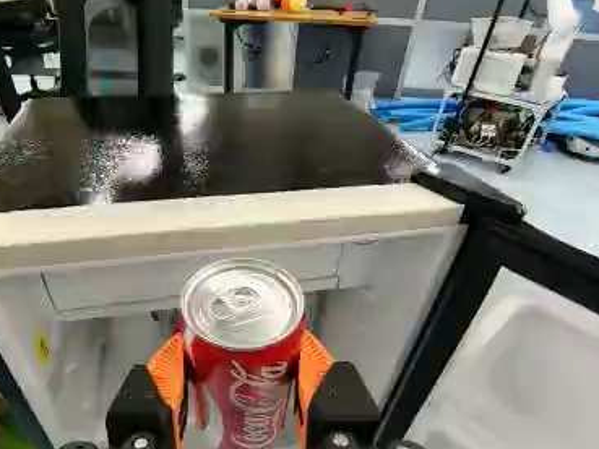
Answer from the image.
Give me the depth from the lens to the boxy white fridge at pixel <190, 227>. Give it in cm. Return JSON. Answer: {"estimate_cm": 30.3}
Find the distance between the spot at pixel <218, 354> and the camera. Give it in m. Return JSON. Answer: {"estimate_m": 0.158}
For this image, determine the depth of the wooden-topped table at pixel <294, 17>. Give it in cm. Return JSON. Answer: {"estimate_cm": 263.1}
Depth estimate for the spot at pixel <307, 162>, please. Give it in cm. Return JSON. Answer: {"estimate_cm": 42.9}
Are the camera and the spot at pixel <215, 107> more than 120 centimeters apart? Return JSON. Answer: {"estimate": false}
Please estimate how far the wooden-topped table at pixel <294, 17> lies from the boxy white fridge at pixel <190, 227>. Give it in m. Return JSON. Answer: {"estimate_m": 2.647}
